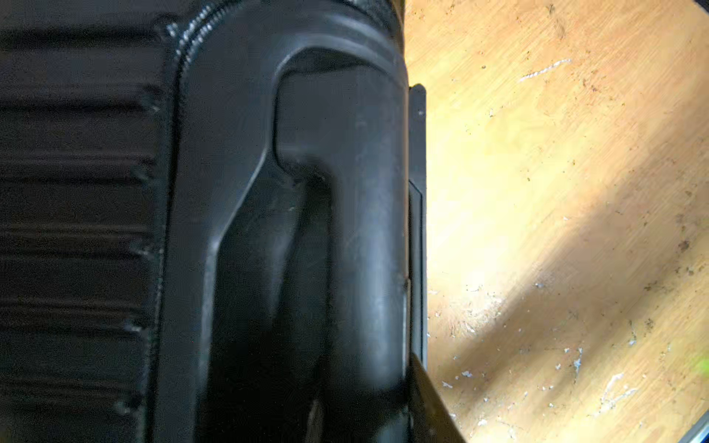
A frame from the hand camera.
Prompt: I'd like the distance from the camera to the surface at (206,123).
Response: Approx. 6.6 centimeters.

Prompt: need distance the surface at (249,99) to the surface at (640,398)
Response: Approx. 43.4 centimeters.

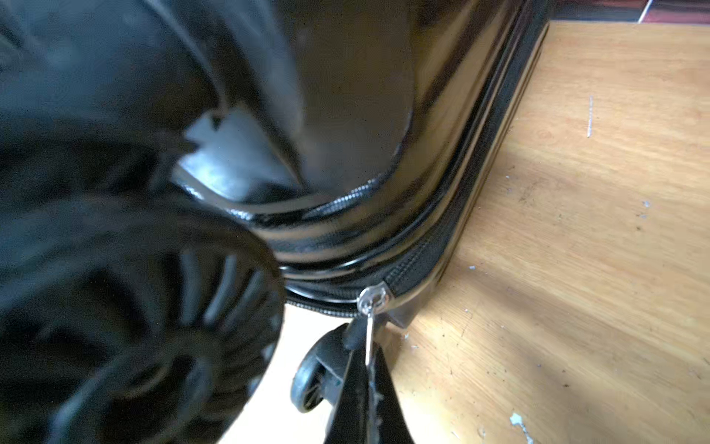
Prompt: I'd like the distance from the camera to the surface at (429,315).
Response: Approx. 19.0 centimeters.

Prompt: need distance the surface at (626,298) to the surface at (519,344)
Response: Approx. 7.4 centimeters.

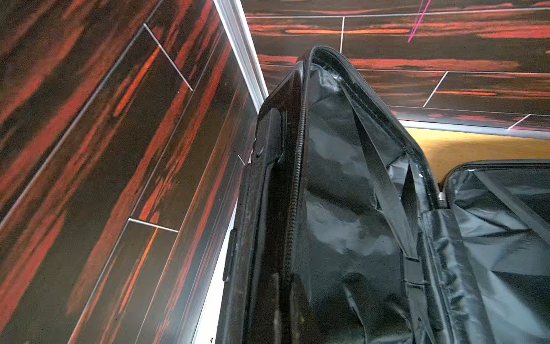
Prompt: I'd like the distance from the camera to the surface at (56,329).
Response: Approx. 22.5 centimeters.

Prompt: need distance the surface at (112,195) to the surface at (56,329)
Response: Approx. 15.3 centimeters.

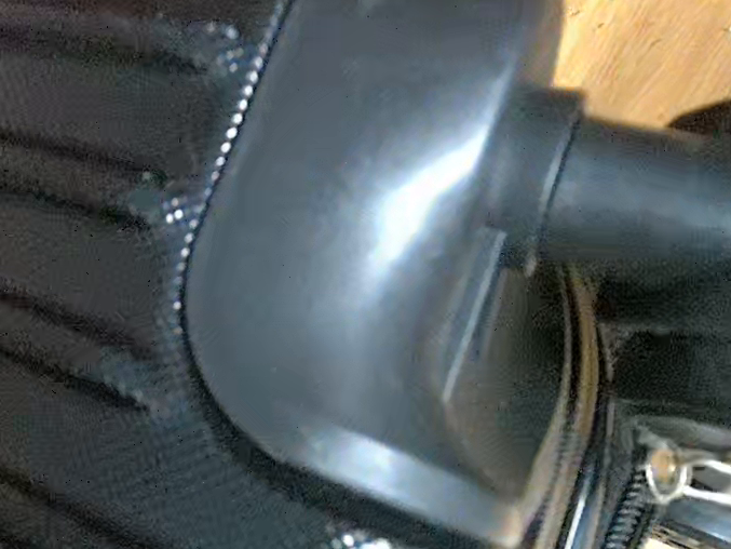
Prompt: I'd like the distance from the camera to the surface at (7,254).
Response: Approx. 8.3 centimeters.

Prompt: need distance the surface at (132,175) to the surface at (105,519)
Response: Approx. 3.7 centimeters.

